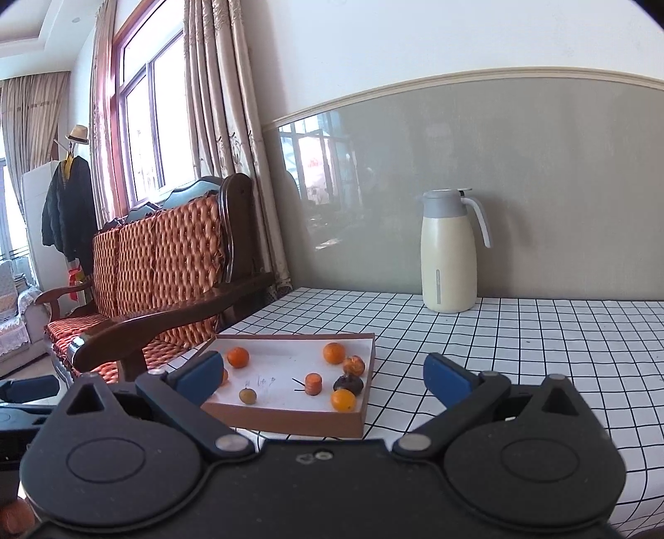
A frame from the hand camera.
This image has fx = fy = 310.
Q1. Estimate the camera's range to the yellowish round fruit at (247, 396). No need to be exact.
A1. 0.46 m

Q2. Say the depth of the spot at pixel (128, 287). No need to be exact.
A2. 1.36 m

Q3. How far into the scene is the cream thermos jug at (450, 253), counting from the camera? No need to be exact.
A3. 0.63 m

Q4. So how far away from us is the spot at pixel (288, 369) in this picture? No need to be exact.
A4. 0.55 m

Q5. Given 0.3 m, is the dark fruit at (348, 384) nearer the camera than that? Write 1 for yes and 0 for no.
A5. 0

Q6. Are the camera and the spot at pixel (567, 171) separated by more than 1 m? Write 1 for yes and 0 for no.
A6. 0

